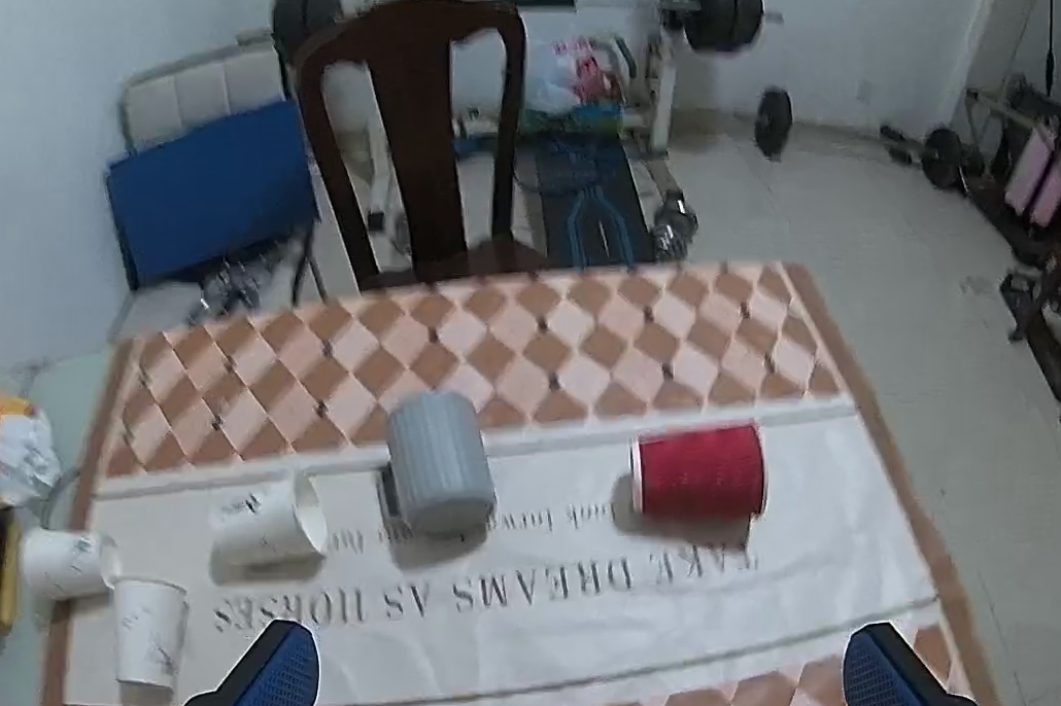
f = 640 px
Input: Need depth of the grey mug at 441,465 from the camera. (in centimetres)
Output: about 49 cm
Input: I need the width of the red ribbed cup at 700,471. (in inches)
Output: about 4 in
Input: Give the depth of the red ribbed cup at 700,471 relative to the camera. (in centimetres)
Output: about 51 cm
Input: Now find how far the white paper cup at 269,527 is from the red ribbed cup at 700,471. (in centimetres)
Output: about 36 cm
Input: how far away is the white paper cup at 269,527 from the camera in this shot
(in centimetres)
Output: about 47 cm
